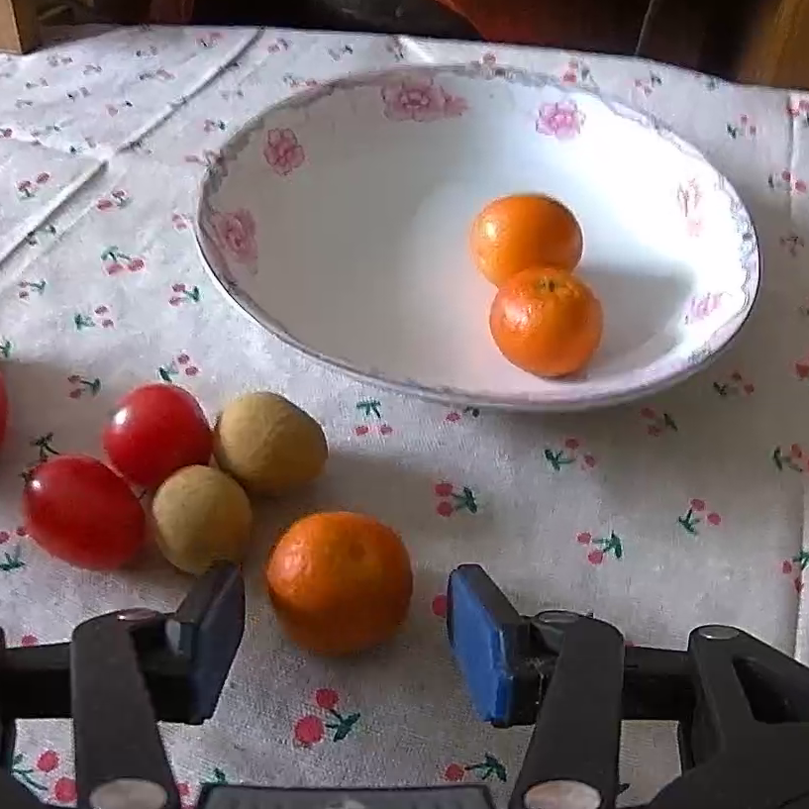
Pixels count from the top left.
The mandarin located at (340, 581) less wide than 2 cm?
No.
What distance separates the mandarin located at (340, 581) from the camera (centimeters)? Just the number.
15.1
Along the viewing direction, how far away is the white flowered plate located at (369, 238) (centimeters)? Just the number.
25.4
